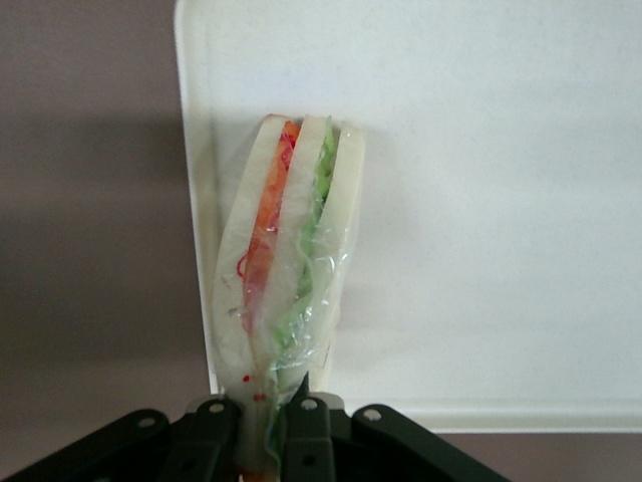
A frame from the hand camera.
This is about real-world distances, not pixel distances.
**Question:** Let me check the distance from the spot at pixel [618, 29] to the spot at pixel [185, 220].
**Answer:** That's roughly 0.238 m.

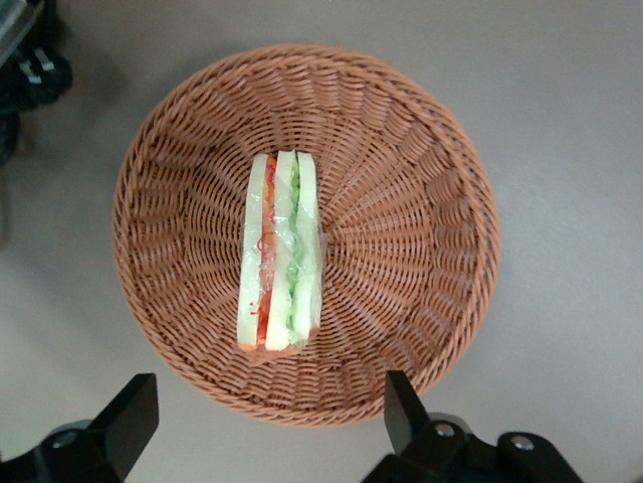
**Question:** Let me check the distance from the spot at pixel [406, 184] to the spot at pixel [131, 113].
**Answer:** That's roughly 0.246 m.

